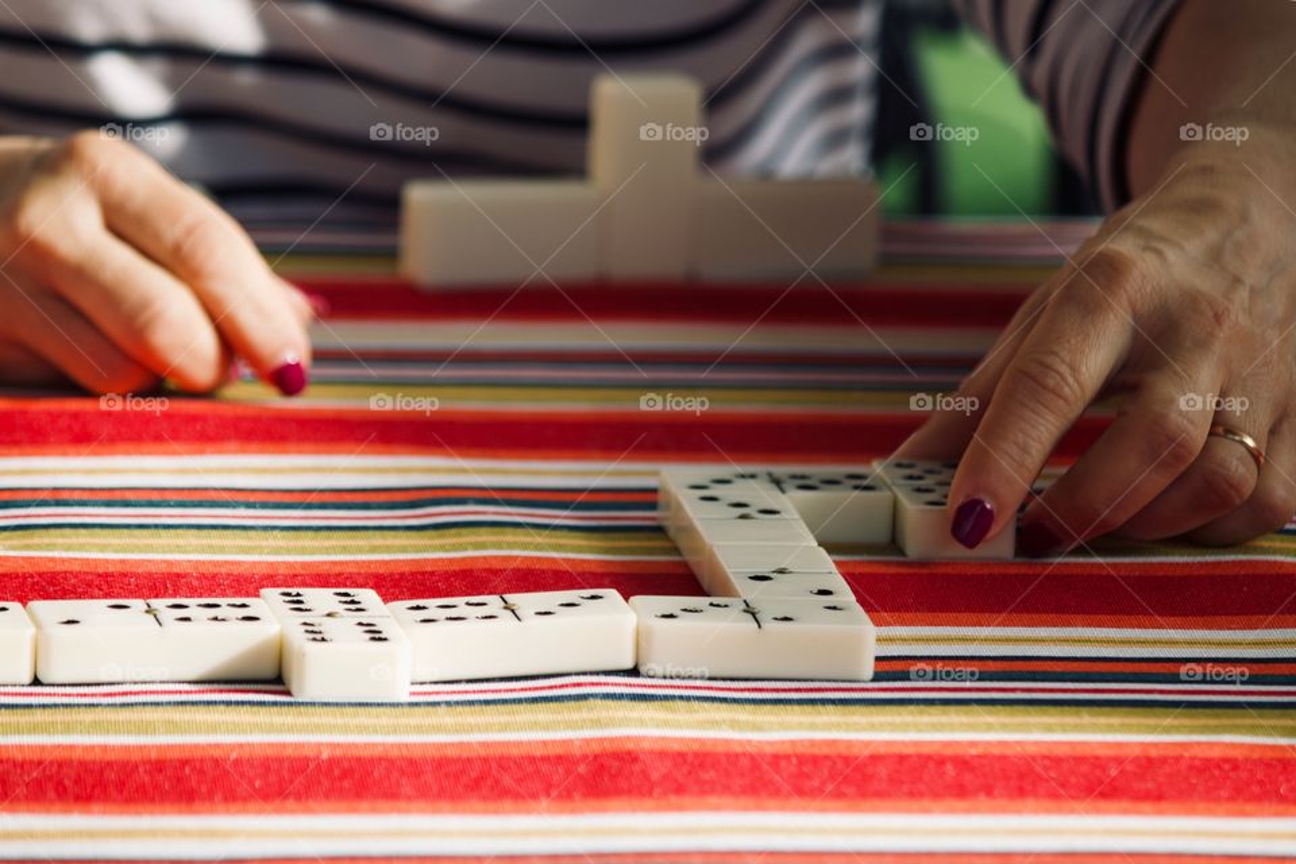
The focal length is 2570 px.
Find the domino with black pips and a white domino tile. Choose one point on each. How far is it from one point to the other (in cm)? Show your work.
Domino with black pips: at (517, 635), depth ≈ 50.8 cm
White domino tile: at (155, 639), depth ≈ 50.1 cm
Difference in the image plane ≈ 7.0 cm
Depth difference = 50.8 - 50.1 = 0.7 cm
Distance = √(difference in the image plane² + depth difference²) = √(7.0² + 0.7²) = 7.0 cm
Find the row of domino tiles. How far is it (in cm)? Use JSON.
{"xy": [639, 211], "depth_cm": 75.6}
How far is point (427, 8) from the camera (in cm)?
80.9
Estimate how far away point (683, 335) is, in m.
0.703
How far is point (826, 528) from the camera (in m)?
0.578
